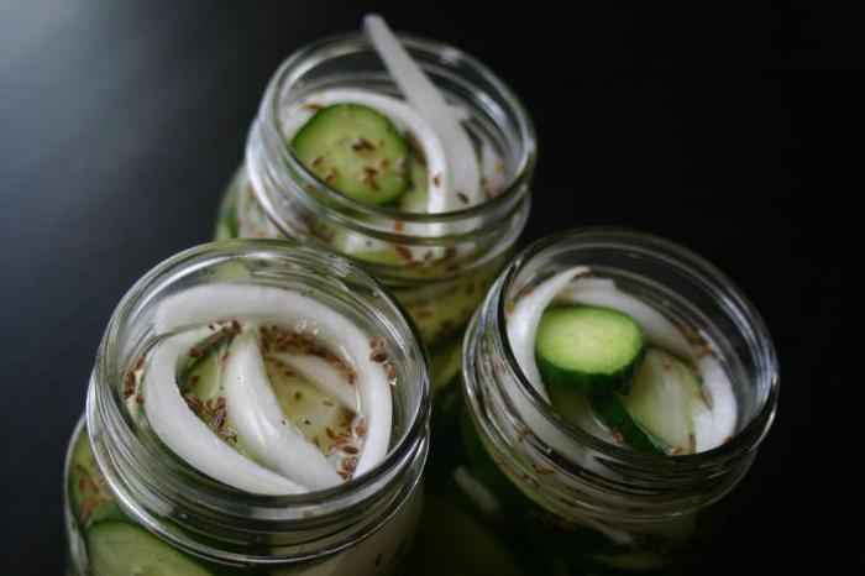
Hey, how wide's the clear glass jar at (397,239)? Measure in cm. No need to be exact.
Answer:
approx. 9 cm
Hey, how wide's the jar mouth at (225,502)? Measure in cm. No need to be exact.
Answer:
approx. 8 cm
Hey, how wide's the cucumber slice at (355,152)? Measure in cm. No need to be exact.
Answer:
approx. 4 cm
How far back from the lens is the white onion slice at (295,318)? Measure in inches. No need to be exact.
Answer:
approx. 17 in
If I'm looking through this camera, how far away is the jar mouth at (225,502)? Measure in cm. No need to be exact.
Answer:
approx. 38 cm
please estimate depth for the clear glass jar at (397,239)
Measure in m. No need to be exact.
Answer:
approx. 0.47 m
